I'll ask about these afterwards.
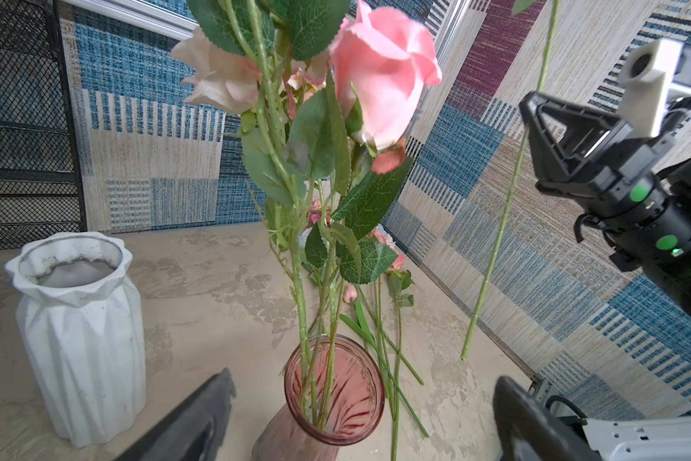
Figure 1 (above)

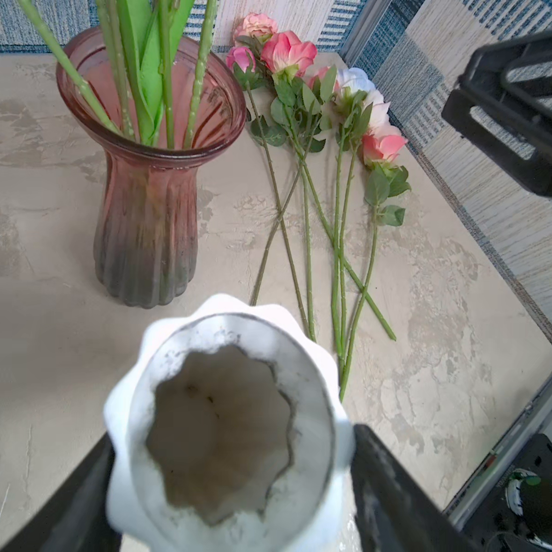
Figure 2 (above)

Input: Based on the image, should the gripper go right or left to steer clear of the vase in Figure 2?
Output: Right.
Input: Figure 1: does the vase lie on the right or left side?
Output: Left.
